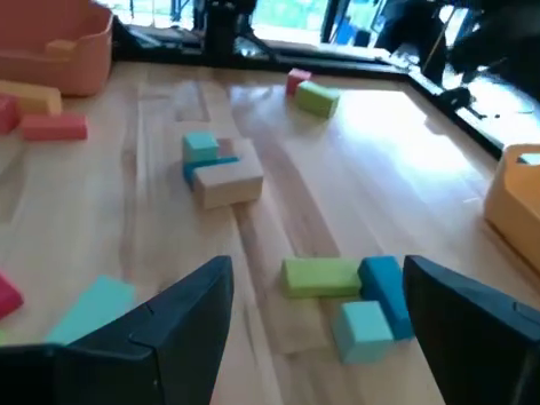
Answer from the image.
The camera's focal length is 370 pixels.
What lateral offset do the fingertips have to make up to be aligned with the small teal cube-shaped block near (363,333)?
right 3.9 cm
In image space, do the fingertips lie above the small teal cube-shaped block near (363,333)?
yes
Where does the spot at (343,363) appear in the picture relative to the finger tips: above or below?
below
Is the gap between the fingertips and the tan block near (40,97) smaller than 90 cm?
yes
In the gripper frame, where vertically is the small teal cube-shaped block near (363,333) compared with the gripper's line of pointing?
down 11.0 cm
